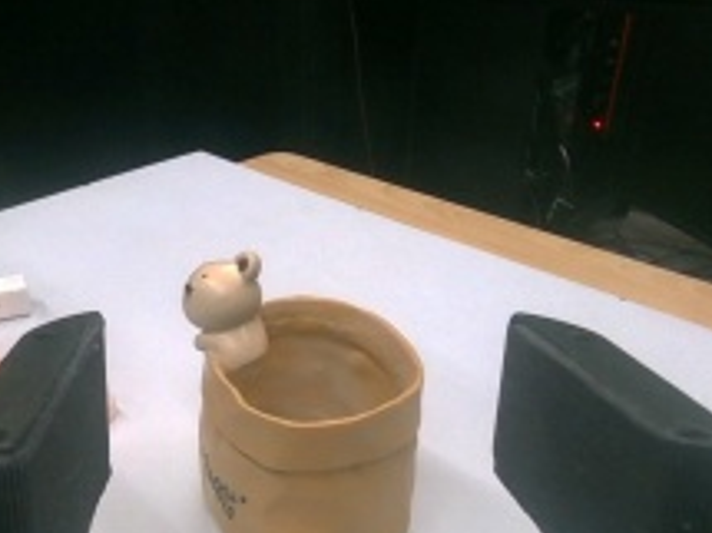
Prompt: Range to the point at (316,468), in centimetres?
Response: Approx. 21.1 cm

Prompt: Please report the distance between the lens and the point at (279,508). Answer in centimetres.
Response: Approx. 21.9 cm

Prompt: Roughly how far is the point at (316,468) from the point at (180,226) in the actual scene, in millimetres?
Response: Approx. 348 mm

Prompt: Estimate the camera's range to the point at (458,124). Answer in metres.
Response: Approx. 1.597 m

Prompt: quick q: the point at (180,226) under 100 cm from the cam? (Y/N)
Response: Y

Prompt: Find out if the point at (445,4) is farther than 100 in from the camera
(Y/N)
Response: N

